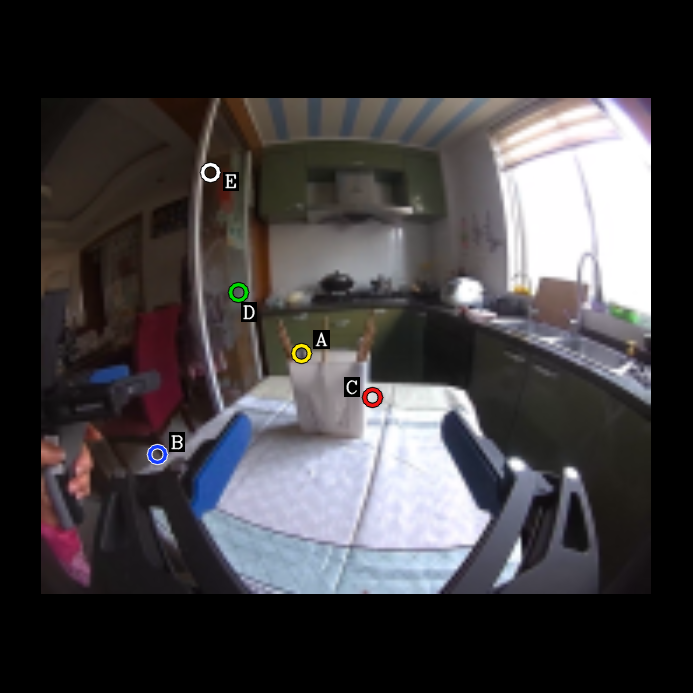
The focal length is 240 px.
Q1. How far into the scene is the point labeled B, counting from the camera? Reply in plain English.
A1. The distance between the lens and the point labeled B is 115.9 centimetres.

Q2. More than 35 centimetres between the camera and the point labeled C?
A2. yes

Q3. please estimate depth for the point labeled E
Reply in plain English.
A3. From the viewpoint of this photo, the point labeled E is 77.4 centimetres away.

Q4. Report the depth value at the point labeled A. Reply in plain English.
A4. The point labeled A has a depth from the camera of 45.7 centimetres.

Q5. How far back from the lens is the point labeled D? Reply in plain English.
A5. Along the camera's viewing axis, the point labeled D is 141.0 centimetres out.

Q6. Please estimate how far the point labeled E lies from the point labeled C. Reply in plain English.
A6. The actual distance between the point labeled E and the point labeled C is close to 126.4 centimetres.

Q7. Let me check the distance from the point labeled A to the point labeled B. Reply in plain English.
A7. Taking depth into account, the point labeled A and the point labeled B are 161.3 centimetres apart.

